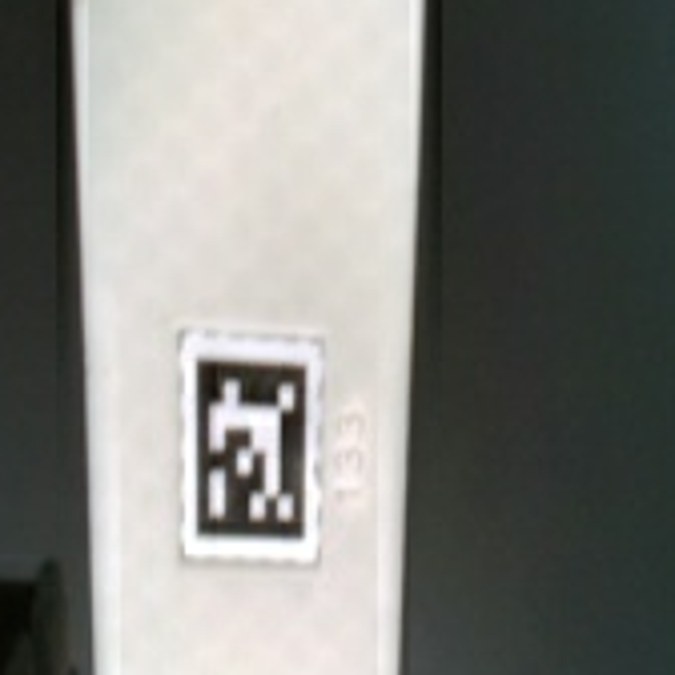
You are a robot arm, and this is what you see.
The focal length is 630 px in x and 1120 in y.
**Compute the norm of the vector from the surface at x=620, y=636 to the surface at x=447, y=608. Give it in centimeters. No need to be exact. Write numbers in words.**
Four centimetres.

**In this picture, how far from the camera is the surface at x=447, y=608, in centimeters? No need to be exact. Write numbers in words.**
Sixteen centimetres.

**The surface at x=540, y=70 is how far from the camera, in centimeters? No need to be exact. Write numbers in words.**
Fourteen centimetres.

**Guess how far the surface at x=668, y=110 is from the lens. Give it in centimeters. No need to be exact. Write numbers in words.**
Fourteen centimetres.

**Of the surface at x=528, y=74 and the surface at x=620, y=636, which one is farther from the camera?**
The surface at x=620, y=636.

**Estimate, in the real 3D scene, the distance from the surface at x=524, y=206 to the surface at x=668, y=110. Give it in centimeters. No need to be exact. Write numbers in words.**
Three centimetres.

